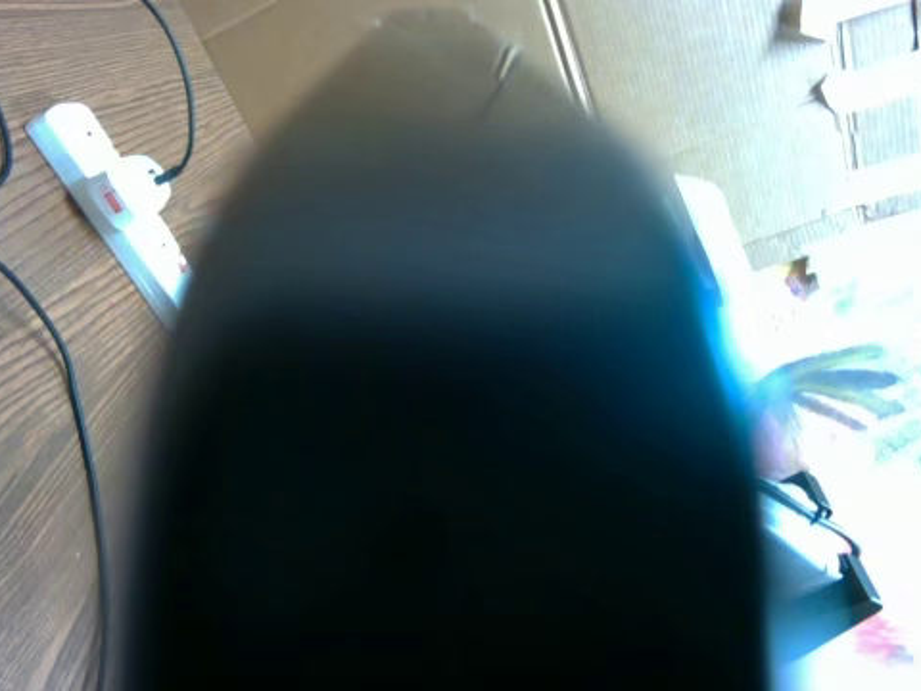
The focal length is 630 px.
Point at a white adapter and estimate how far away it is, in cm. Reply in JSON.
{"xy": [118, 192], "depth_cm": 49.2}
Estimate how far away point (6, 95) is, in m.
0.48
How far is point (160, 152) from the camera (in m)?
0.65
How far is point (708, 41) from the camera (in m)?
0.78
